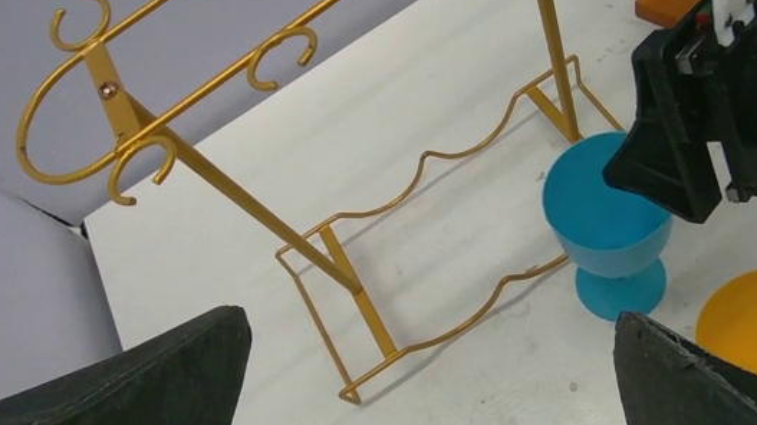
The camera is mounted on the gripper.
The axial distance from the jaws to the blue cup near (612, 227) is 0.169 metres.
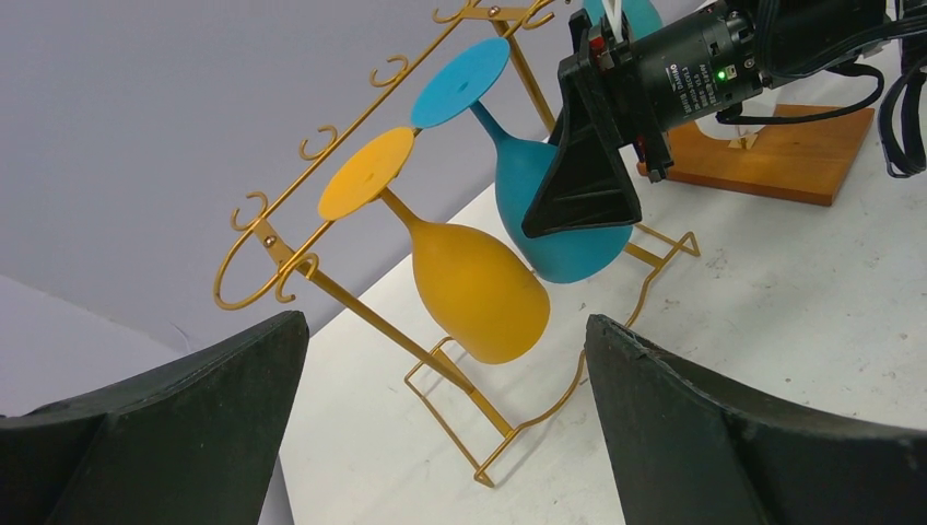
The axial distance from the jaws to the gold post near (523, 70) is 0.279 metres.
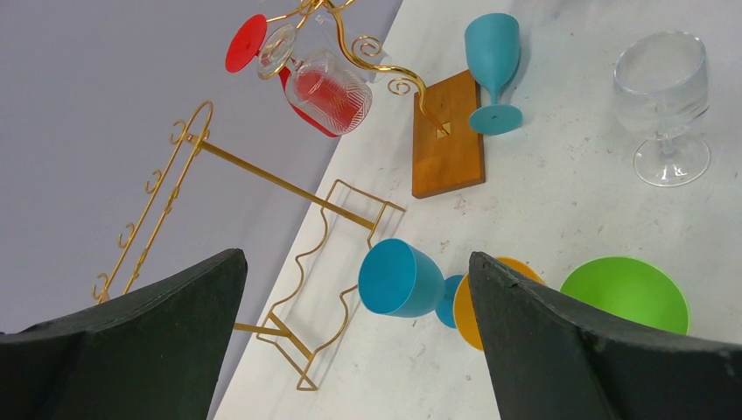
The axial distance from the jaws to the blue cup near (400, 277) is 0.157 metres.
